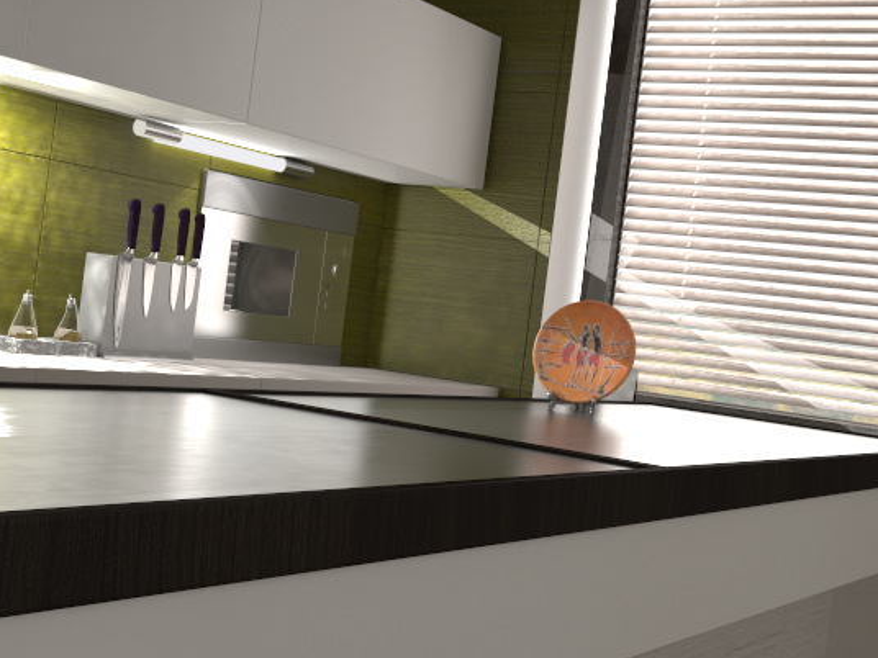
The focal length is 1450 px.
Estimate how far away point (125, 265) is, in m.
3.167
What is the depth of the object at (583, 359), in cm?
248.0
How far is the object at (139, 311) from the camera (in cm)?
328.5
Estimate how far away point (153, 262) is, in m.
3.235
